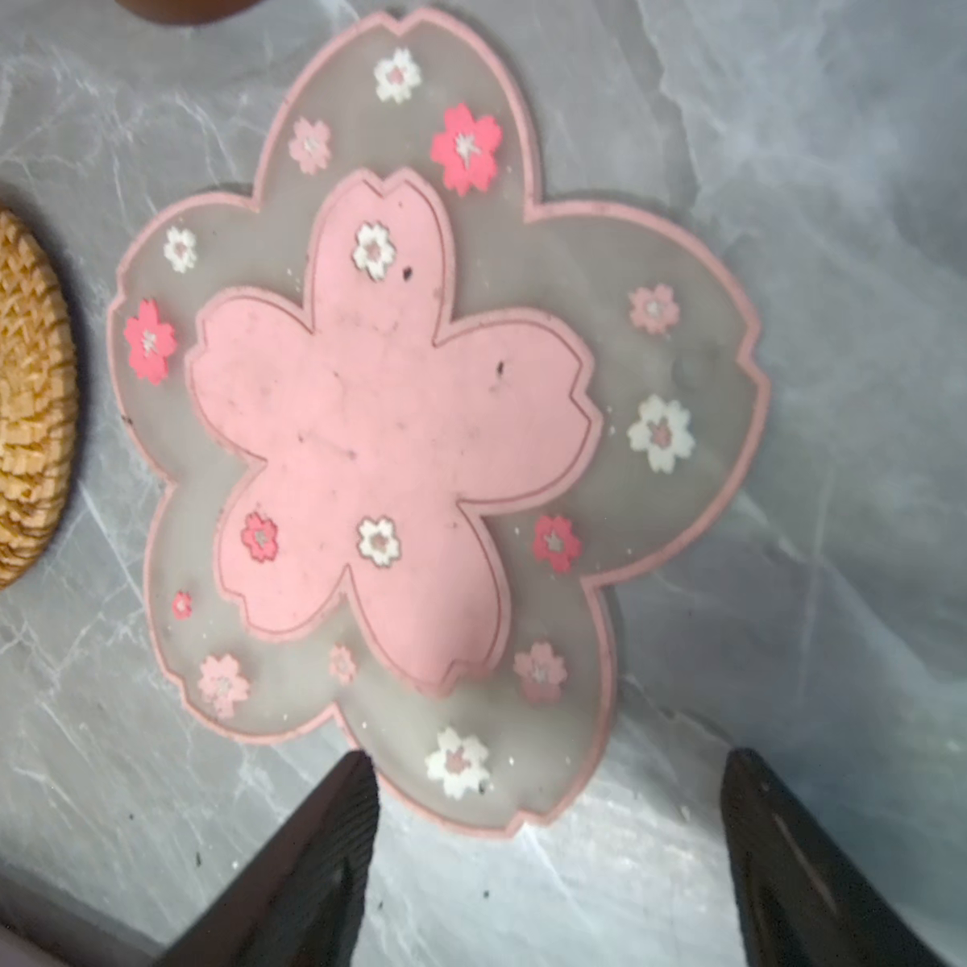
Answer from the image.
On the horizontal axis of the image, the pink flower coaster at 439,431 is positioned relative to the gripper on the left.
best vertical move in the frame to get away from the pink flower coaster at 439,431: down
